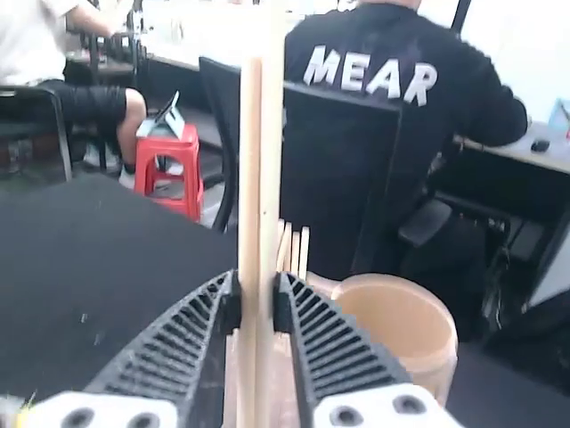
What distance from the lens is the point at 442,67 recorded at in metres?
0.786

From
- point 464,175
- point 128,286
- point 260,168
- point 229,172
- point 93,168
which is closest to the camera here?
point 260,168

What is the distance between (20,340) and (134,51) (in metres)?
1.924

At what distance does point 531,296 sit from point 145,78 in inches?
82.64

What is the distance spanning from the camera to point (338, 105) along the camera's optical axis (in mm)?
722

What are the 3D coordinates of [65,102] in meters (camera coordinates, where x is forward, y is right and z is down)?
(1.713, -0.904, -0.450)

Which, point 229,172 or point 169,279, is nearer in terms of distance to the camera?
point 169,279

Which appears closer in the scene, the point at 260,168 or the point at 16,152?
the point at 260,168

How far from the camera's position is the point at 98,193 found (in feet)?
2.050

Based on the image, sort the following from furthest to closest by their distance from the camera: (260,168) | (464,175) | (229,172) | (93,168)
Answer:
1. (93,168)
2. (464,175)
3. (229,172)
4. (260,168)

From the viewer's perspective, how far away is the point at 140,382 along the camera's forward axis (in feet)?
0.270

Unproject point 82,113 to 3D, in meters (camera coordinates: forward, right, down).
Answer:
(1.753, -0.852, -0.410)

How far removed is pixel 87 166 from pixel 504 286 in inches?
80.73

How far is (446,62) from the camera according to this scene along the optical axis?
0.786 meters

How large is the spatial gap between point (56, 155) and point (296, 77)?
165.0 cm

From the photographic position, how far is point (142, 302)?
44.9 centimetres

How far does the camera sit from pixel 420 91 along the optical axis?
0.786 m

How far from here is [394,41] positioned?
791 mm

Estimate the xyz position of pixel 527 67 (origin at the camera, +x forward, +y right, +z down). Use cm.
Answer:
(179.7, 109.9, -62.8)

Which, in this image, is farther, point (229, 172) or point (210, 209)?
point (210, 209)

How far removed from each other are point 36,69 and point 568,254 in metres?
2.290

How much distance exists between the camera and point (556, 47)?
67.90 inches

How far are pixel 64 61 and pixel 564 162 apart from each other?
2025 millimetres
